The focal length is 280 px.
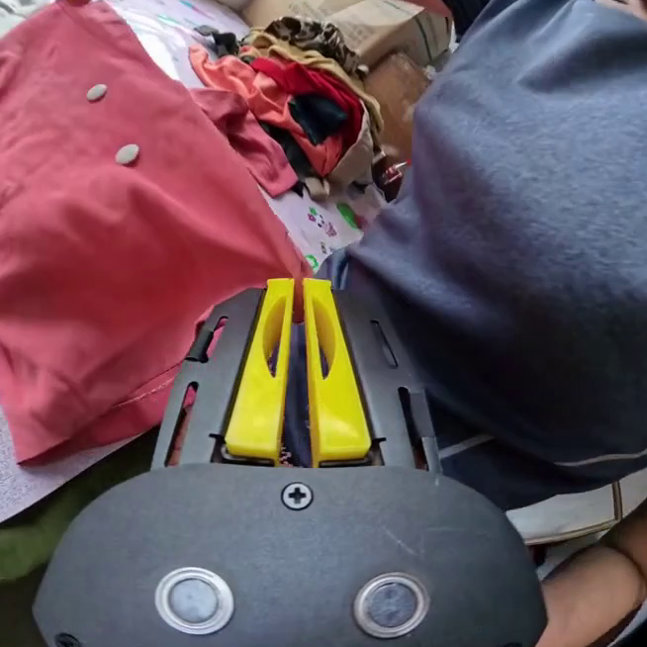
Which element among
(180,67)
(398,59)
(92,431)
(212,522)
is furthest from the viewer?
(398,59)

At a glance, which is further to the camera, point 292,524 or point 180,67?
point 180,67

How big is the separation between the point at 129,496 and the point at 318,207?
84.7 cm

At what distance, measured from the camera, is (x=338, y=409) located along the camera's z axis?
0.250ft

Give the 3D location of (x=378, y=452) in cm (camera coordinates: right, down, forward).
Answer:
(1.5, 3.4, 6.9)

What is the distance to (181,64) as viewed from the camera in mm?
529

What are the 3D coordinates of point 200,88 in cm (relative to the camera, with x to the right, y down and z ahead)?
(-28.6, -56.4, 46.9)

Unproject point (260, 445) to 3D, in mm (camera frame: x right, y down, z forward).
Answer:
(-15, 31, 65)

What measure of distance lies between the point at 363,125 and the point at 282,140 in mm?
310

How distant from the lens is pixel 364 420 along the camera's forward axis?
2.93 inches

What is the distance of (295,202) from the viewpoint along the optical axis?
708 mm

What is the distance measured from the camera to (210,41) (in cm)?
69.2

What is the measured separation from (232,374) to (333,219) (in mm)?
840

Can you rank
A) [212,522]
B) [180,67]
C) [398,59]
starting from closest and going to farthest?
[212,522] → [180,67] → [398,59]

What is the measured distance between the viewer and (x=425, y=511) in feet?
0.168

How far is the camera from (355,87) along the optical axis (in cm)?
75.9

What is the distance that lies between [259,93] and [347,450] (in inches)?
35.13

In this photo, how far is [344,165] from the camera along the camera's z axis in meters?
0.826

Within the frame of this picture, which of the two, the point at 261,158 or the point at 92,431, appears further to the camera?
the point at 261,158

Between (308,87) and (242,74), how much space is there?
0.701ft

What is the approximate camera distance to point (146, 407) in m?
0.270

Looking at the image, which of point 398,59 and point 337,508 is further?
point 398,59

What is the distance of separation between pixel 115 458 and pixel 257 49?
1.165 metres
